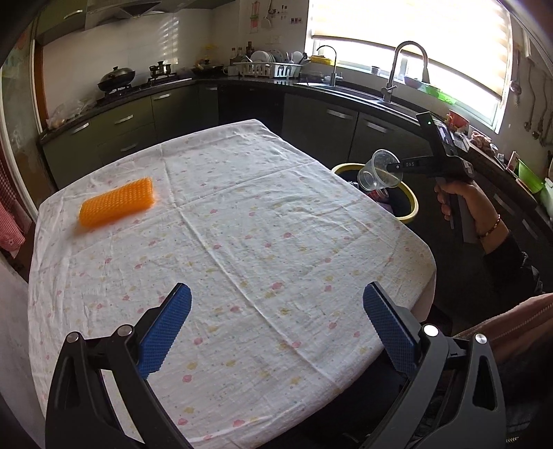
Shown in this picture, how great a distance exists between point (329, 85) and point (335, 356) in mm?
1402

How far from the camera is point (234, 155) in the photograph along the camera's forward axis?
415mm

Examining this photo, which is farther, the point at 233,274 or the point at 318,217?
the point at 318,217

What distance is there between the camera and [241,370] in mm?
150

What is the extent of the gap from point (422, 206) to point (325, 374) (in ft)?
2.731

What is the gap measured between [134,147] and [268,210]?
1465 mm

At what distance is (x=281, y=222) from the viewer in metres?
0.282

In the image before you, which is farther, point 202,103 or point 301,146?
point 202,103

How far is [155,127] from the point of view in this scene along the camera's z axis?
125.3 centimetres

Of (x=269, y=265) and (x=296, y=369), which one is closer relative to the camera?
(x=296, y=369)

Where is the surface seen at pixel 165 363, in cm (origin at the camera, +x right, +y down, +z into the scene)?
(-9.7, 12.2, 14.3)

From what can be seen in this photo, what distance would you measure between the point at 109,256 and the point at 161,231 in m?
0.085

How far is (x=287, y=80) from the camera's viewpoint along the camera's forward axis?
1053 millimetres

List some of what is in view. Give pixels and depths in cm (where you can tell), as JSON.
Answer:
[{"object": "cup", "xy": [378, 169], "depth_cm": 37.8}, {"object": "table", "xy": [242, 241], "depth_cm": 25.3}, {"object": "pot", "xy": [116, 77]}, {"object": "orange ribbed block", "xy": [116, 201], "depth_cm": 25.9}, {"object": "red checked cloth", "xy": [9, 221]}, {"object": "bin", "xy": [410, 197], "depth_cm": 44.9}]

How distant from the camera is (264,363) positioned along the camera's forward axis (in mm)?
155

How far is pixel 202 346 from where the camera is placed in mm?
161

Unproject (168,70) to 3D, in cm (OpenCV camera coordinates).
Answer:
(-86.5, -127.8, 121.2)

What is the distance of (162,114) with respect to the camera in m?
1.234
